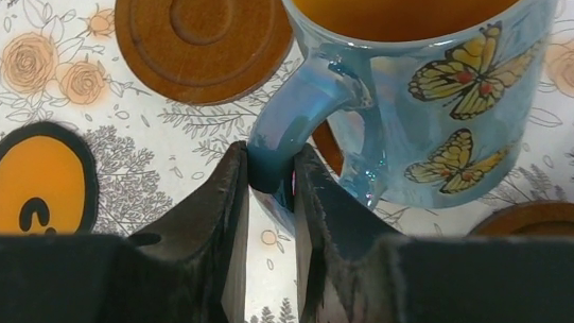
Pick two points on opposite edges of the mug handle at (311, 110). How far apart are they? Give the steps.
True span: about 4.3 cm
Edges: (255, 188), (344, 65)
Apparent span = sqrt((344 - 255)^2 + (188 - 65)^2) = 152 px
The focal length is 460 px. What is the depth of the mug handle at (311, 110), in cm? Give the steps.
Distance from the camera = focal length * true span / apparent span = 460 * 4.3 / 152 = 13.0 cm
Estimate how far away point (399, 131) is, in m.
0.150
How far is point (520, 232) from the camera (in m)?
0.233
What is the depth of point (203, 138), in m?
0.269
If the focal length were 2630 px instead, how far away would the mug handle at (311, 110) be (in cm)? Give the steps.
Distance from the camera = focal length * true span / apparent span = 2630 * 4.3 / 152 = 74.4 cm
